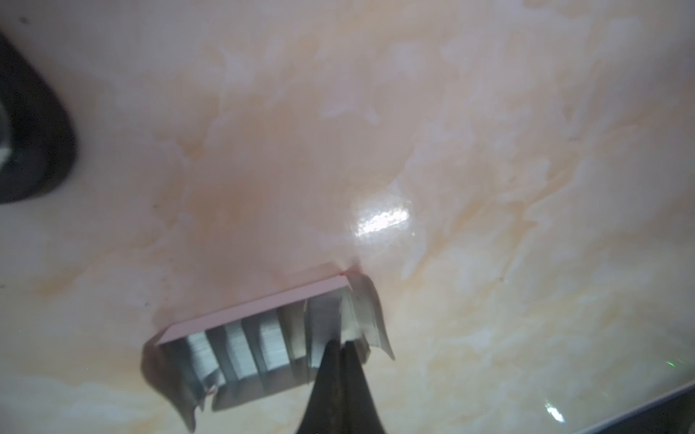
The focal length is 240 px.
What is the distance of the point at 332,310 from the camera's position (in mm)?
97

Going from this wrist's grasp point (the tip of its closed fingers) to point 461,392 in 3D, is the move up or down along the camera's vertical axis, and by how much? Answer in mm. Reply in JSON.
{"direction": "down", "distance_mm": 43}

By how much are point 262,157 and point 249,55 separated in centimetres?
2.6

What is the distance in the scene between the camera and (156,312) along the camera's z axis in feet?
0.288

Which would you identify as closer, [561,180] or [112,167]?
[112,167]

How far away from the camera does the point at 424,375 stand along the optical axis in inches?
5.02

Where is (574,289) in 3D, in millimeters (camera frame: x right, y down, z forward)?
(120, 35, 124)

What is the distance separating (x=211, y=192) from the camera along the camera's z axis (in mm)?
76

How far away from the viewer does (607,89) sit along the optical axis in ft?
0.285

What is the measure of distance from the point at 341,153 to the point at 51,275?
0.099 m

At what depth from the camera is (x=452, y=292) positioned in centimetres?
10.9

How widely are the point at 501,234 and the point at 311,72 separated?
9.5 cm

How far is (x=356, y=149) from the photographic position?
0.260 feet

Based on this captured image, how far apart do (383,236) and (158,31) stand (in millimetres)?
86

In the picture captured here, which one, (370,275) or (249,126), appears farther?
(370,275)

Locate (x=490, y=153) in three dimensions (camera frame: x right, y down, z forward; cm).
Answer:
(5.5, -2.1, 8.8)

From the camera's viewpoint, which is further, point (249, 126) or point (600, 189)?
point (600, 189)

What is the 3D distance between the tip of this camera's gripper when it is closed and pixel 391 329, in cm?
3.0

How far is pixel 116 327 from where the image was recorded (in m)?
0.087

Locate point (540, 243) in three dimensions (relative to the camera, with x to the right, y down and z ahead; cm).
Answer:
(9.0, 1.2, 10.8)

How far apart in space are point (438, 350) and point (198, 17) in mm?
152

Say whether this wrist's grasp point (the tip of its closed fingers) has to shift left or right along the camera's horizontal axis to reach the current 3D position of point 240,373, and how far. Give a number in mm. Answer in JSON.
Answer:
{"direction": "left", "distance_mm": 39}

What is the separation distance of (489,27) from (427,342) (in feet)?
0.393

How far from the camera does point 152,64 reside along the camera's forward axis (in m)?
0.063

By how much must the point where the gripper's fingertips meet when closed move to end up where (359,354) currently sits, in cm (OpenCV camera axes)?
(1.0, 0.7, 1.5)
